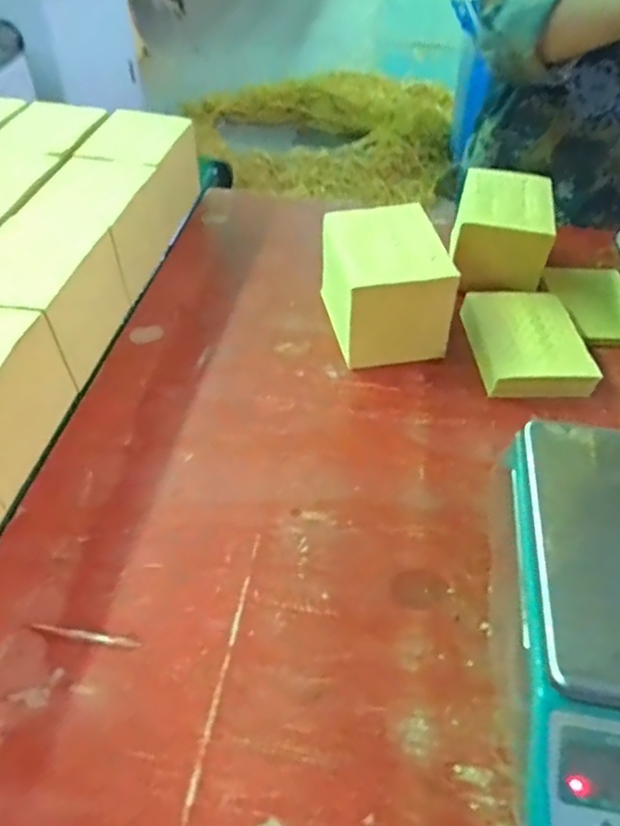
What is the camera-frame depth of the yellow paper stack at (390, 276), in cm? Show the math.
Edge pixels: (390, 206), (390, 365)
Real size parallel to the image plane ≈ 19.0 cm
Size in the image = 365 − 206 = 159 px
Focal length ≈ 620 px
Depth = focal length × real size / size in the image = 620 × 19.0 / 159 = 74.1 cm
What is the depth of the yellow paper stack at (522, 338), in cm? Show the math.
Edge pixels: (466, 294), (591, 394)
Real size parallel to the image plane ≈ 19.0 cm
Size in the image = √((591 − 466)² + (394 − 294)²) = 160 px
Depth = focal length × real size / size in the image = 620 × 19.0 / 160 = 73.6 cm
